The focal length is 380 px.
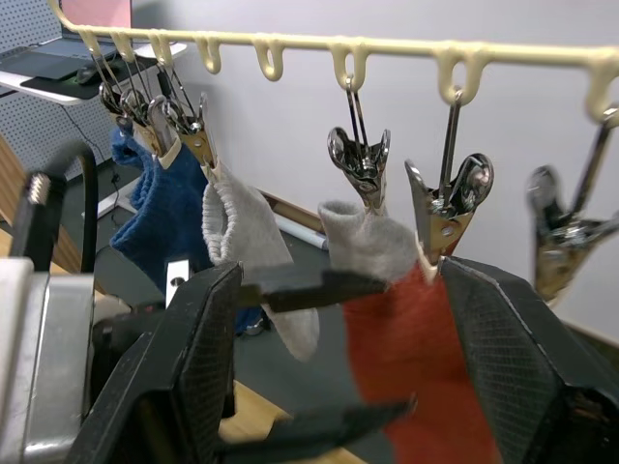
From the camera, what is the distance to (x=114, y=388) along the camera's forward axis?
0.063 m

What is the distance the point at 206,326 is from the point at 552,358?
0.062 meters

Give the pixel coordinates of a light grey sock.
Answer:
[242, 233]

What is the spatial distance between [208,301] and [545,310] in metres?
0.067

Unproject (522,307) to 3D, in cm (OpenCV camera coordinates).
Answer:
(4.0, 1.5, 7.1)

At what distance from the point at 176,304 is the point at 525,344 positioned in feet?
0.220

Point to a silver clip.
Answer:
(444, 203)

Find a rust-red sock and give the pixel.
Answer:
(406,367)

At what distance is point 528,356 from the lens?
0.066 meters

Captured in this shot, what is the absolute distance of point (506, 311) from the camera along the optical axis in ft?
0.239

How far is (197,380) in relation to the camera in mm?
68

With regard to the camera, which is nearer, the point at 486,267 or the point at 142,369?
the point at 142,369

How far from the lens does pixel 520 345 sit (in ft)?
0.222

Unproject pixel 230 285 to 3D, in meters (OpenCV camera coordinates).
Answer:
(-0.020, 0.014, 0.093)

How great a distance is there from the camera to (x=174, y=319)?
7.3cm

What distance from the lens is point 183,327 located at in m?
0.071

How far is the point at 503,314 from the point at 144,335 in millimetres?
70

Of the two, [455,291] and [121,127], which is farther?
[121,127]

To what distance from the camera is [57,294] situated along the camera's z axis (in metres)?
0.104

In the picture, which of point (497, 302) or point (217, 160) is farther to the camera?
point (217, 160)
